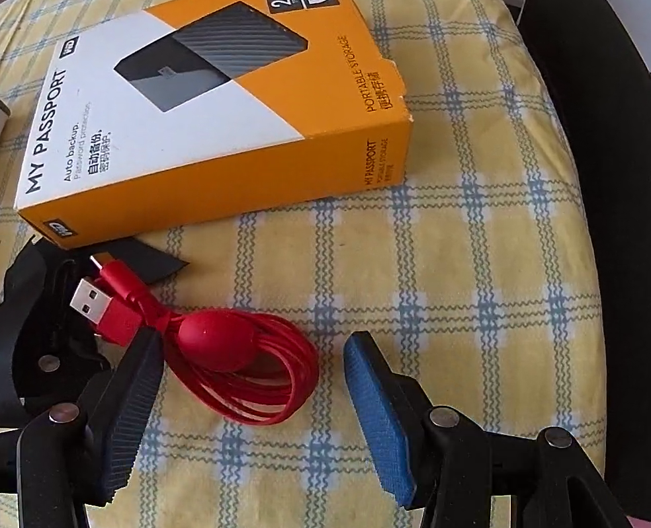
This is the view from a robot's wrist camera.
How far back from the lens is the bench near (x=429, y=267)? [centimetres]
14.5 centimetres

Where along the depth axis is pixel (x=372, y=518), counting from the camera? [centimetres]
11.7 centimetres

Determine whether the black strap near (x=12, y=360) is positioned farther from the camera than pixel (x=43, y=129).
no

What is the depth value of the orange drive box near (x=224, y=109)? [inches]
4.8 inches

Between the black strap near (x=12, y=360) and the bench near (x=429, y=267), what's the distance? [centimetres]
14.5 centimetres

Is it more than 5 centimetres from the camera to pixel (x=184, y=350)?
yes

